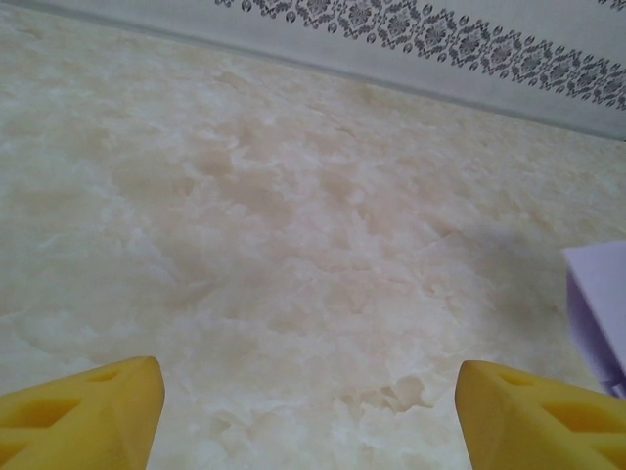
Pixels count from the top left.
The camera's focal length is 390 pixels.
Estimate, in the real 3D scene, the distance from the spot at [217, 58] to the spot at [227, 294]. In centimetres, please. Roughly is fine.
33

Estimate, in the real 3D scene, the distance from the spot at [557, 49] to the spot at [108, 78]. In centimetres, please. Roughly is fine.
64

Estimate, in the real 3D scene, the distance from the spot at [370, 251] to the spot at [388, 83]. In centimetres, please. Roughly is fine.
33

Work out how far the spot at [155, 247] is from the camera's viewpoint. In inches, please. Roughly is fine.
13

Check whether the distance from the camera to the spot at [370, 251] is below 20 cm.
No

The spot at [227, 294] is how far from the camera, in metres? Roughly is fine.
0.32

